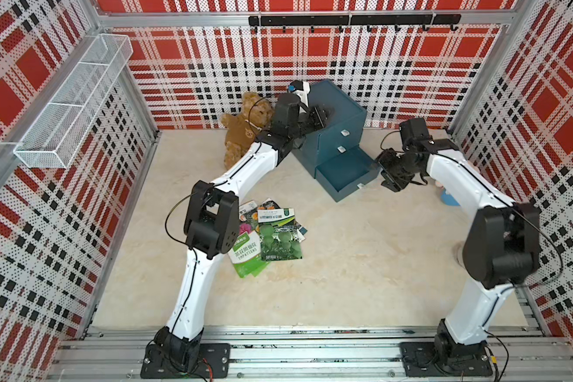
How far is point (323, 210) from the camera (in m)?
1.025
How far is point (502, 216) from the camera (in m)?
0.494
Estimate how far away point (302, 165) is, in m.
1.132
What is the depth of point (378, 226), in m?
0.979
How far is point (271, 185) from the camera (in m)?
1.083
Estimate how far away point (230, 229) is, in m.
0.602
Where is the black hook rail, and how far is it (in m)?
(453, 20), 0.909 m
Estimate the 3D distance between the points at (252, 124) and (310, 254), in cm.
48.5
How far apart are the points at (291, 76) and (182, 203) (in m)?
0.698
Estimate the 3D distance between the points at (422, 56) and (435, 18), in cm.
16.3
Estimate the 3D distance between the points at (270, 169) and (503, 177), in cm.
77.1
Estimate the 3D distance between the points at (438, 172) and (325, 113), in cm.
38.8
